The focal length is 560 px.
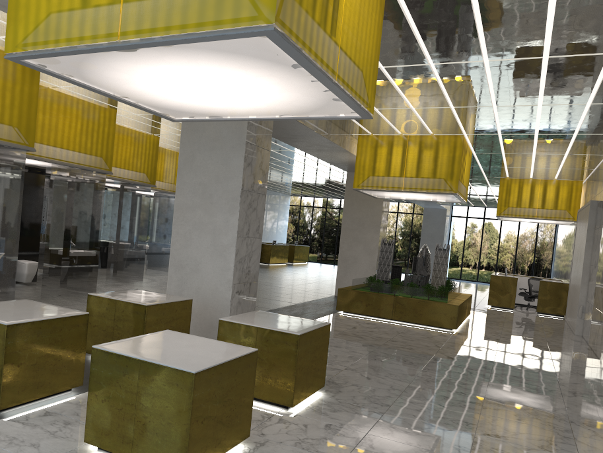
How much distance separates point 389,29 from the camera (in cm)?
953

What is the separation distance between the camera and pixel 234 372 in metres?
6.12

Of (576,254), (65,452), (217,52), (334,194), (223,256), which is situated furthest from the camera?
(334,194)

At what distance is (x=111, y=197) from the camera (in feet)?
83.4

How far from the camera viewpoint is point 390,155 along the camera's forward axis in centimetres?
1891

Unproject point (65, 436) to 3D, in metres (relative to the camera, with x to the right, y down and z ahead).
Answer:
(-2.65, 2.40, 5.97)

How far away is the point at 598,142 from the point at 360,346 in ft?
31.5

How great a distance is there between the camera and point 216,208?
474 inches

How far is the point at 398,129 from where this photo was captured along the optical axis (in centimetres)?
1798

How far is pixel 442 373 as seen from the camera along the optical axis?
12252 mm

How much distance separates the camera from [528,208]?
2793 cm

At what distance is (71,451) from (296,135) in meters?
12.4

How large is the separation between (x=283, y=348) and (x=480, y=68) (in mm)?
6684

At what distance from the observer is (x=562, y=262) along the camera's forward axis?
36.0 meters

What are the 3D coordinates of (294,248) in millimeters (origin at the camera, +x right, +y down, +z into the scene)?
(-628, 1776, 46900)

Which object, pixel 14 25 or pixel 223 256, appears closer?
pixel 14 25

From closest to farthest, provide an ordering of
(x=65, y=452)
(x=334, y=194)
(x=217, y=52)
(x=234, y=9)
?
(x=234, y=9) → (x=217, y=52) → (x=65, y=452) → (x=334, y=194)

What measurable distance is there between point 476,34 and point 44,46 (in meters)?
6.89

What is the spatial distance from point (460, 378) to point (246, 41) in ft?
30.3

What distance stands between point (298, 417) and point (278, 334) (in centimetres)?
117

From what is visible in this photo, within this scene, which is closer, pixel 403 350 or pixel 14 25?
pixel 14 25

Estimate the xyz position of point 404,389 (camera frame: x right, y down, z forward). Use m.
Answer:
(1.75, 2.87, 10.53)

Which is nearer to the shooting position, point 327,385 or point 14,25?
point 14,25
